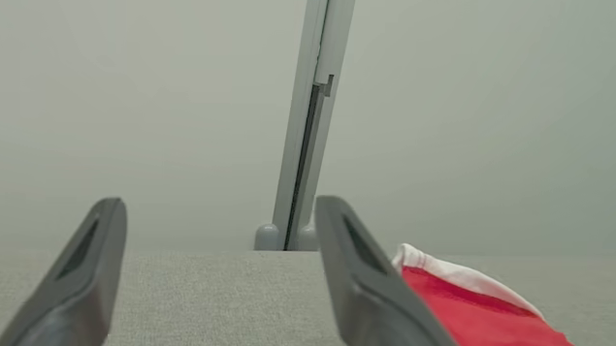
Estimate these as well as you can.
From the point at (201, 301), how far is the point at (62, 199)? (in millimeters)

432 mm

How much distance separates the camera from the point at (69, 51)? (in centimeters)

61.2 cm

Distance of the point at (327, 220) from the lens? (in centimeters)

9.9 cm

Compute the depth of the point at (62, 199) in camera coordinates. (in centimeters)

68.2 cm

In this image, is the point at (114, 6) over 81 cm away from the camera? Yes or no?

No

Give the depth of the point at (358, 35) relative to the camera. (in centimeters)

73.4 cm

